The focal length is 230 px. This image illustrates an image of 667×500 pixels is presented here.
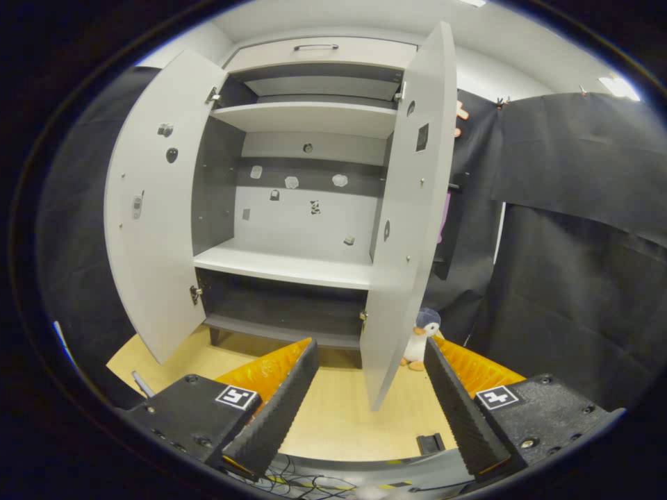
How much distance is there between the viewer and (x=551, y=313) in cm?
54.6

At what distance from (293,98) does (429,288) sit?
1169 mm

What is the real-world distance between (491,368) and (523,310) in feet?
3.27

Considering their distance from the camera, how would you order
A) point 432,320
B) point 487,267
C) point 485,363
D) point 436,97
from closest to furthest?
point 485,363 → point 436,97 → point 432,320 → point 487,267

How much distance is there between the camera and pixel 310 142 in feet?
2.16

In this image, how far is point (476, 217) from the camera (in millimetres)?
937

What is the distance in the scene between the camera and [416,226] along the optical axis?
0.24m

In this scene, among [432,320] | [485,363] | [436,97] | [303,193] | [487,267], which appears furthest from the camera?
[487,267]

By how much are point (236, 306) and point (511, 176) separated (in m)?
1.34

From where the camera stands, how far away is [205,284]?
582 millimetres

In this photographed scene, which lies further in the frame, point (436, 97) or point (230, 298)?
point (230, 298)

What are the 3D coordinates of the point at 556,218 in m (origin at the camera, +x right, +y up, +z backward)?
(0.877, 0.158, -0.544)

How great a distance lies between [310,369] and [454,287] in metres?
1.15

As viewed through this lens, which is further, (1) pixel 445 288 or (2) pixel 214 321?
(1) pixel 445 288

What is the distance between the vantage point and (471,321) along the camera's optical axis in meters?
1.08

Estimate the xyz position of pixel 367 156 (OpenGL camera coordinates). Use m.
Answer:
(0.100, 0.347, -0.664)

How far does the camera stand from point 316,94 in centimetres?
59.6

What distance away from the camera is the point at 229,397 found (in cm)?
6.6

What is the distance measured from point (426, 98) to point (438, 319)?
61.5 cm

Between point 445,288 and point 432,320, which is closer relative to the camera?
point 432,320

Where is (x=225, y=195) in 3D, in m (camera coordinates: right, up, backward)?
(-0.357, 0.199, -0.646)

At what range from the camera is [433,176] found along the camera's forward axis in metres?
0.19

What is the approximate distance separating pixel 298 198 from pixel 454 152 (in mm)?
775
